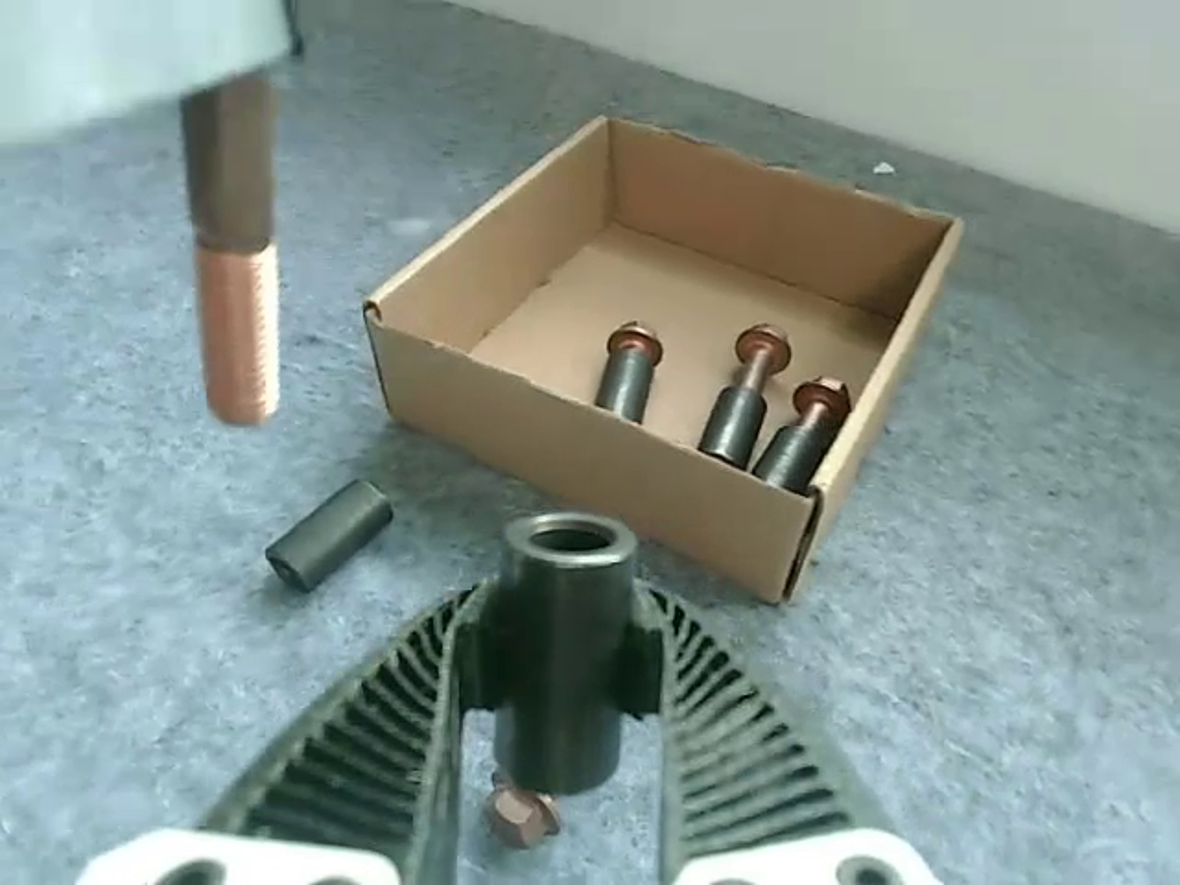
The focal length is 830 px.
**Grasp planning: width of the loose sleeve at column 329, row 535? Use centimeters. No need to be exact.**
approx. 2 centimetres

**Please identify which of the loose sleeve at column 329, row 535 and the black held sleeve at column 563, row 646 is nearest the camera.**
the black held sleeve

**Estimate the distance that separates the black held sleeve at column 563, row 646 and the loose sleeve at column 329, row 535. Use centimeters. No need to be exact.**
approx. 15 centimetres

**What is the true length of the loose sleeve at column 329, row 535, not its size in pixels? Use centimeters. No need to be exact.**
approx. 4 centimetres

